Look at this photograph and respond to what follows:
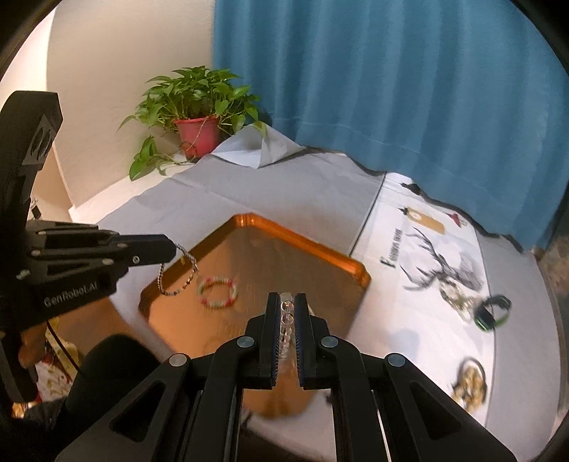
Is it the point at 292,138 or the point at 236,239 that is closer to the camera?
the point at 236,239

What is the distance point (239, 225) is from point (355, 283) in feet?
0.736

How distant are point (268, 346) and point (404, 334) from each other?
257 millimetres

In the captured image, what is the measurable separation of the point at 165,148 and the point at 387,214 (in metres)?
0.728

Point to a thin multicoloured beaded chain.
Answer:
(180, 272)

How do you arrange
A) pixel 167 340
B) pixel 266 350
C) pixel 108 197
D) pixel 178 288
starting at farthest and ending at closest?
pixel 108 197 > pixel 178 288 > pixel 167 340 > pixel 266 350

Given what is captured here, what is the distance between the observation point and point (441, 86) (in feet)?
1.161

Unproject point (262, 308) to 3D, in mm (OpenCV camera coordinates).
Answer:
(-29, 87, 272)

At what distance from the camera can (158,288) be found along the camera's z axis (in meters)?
0.272

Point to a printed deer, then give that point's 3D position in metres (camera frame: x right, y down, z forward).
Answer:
(445,270), at (0.306, 0.058, 0.336)

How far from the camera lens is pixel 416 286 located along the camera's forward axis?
0.308m

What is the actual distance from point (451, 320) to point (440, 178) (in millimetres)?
388

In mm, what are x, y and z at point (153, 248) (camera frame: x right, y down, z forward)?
(-96, 6, 139)

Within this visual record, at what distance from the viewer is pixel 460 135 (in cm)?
36.6

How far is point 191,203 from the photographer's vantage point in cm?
44.1

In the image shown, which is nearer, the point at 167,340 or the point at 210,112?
the point at 167,340

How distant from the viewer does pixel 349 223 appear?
423 millimetres

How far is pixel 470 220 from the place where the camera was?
49.3cm

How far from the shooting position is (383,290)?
0.301 metres
